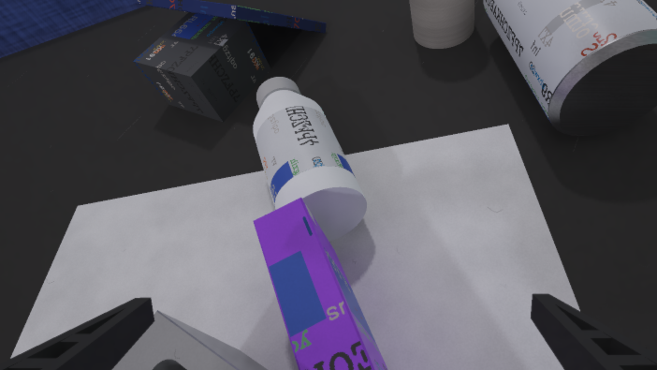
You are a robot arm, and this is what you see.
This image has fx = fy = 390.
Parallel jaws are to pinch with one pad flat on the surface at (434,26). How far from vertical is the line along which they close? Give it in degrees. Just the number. 90
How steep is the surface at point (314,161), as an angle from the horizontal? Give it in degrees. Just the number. 19
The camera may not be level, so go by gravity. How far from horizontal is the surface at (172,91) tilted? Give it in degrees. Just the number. 90
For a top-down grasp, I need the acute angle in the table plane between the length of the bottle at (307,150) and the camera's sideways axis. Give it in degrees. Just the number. 72
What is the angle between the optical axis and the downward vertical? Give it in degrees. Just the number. 40
